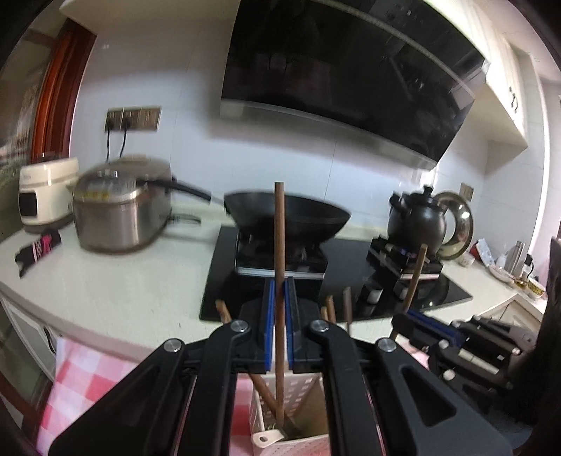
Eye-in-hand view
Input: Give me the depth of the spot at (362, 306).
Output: 0.413 m.
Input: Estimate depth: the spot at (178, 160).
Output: 0.699 m.
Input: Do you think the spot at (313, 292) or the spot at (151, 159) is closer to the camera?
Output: The spot at (313, 292).
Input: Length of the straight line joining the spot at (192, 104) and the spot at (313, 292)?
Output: 0.725 m.
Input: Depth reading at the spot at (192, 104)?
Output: 0.635 m.
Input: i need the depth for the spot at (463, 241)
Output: 0.672 m.
